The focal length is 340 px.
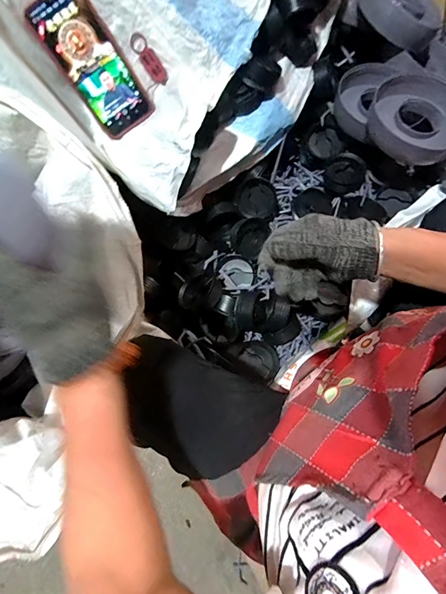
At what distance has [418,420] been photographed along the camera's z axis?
0.219 meters

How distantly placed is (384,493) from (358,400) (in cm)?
8.6

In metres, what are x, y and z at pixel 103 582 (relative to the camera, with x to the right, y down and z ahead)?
(-0.081, 0.194, 0.232)

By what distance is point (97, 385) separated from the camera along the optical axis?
248mm

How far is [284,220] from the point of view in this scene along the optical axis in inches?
26.45

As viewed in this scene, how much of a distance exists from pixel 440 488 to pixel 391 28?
28.42 inches

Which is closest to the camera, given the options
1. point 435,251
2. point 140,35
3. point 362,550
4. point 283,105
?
point 362,550

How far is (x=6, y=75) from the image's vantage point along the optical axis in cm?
42.0

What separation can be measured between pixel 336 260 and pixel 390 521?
241mm

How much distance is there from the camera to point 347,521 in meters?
0.181

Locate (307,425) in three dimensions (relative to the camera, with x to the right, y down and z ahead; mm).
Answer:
(66, 101, 267)

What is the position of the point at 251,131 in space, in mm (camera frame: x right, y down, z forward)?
(49, -284, 586)

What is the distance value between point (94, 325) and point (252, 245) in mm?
415

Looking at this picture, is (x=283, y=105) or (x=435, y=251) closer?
(x=435, y=251)

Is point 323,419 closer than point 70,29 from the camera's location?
Yes

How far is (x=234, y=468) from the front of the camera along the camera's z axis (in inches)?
14.73

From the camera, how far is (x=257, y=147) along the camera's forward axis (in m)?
0.601

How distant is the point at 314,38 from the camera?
2.113 feet

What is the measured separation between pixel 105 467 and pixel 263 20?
25.24 inches

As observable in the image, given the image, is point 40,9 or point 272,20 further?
point 272,20

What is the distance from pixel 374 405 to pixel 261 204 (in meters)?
0.497

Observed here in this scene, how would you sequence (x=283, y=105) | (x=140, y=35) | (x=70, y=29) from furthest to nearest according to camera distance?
1. (x=283, y=105)
2. (x=140, y=35)
3. (x=70, y=29)

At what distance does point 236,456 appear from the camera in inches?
14.89
